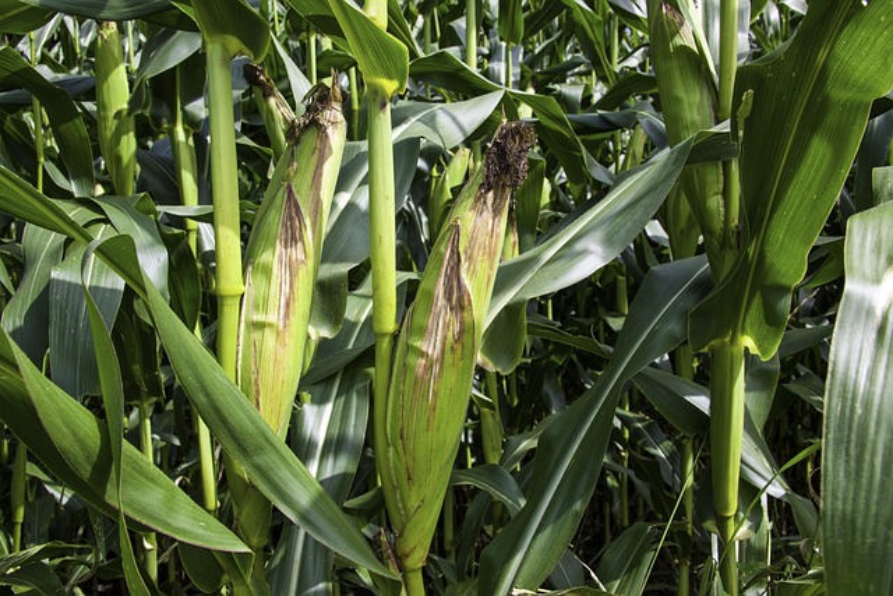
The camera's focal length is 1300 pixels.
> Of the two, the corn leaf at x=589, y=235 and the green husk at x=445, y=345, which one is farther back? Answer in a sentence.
Comparing the corn leaf at x=589, y=235 with the green husk at x=445, y=345, the object at greater depth is the corn leaf.
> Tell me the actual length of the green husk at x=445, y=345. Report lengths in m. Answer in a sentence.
Tip to tip, the green husk at x=445, y=345 measures about 0.275 m.
